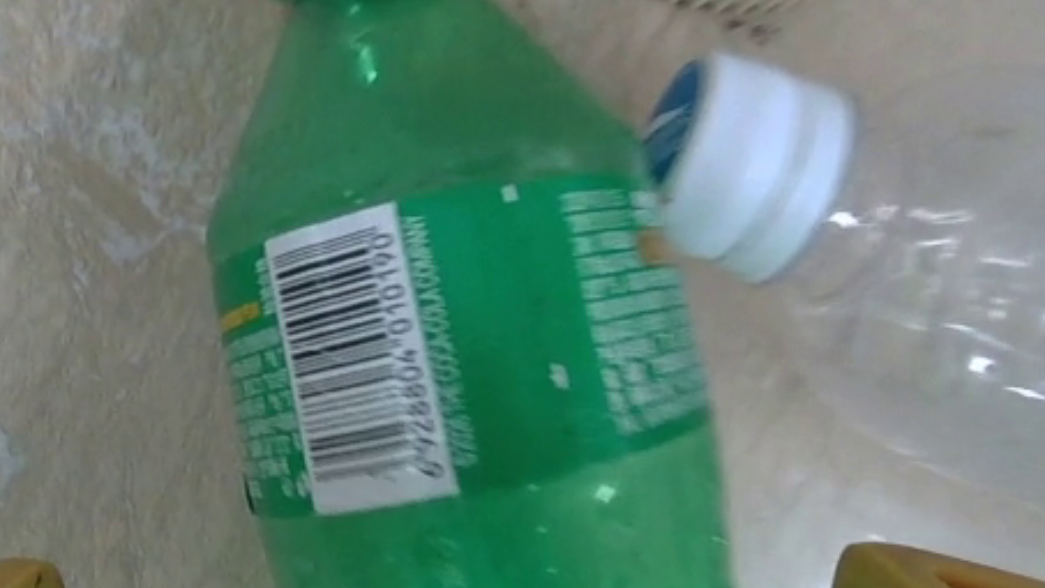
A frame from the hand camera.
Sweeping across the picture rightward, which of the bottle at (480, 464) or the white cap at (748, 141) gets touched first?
the bottle
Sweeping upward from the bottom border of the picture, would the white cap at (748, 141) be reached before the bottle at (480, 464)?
no
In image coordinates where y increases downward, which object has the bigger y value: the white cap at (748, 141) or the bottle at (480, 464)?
the bottle
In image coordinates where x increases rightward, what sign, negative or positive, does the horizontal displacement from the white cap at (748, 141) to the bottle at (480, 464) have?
negative
